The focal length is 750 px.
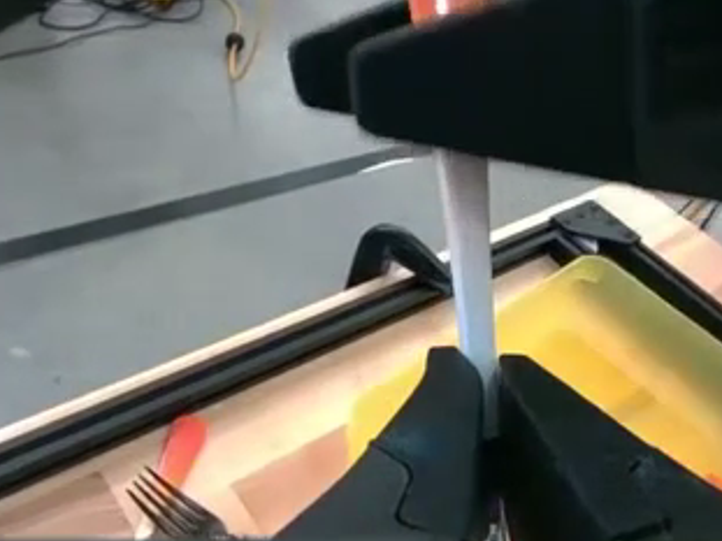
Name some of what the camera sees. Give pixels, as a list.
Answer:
- silver stem (465, 303)

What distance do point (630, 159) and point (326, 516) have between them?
6.1 cm

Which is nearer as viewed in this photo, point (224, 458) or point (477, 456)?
point (477, 456)

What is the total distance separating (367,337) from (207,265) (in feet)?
4.284

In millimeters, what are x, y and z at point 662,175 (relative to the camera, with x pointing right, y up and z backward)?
(40, 13, -96)

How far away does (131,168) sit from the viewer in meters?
2.011

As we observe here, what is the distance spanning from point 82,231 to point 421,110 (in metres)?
1.826

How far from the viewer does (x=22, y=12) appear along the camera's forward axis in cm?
247.9

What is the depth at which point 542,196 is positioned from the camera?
2.270m

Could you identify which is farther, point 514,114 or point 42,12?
point 42,12

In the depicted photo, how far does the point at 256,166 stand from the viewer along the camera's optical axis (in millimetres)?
2124

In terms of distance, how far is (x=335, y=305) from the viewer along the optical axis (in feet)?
1.738

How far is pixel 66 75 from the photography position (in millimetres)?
2297

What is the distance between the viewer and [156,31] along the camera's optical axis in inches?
102.89

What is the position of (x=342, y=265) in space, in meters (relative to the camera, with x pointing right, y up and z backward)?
(-0.042, 0.012, -1.858)

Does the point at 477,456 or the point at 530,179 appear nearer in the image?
the point at 477,456

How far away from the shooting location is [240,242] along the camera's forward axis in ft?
6.099

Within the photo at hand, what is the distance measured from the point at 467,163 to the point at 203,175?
2.006 meters
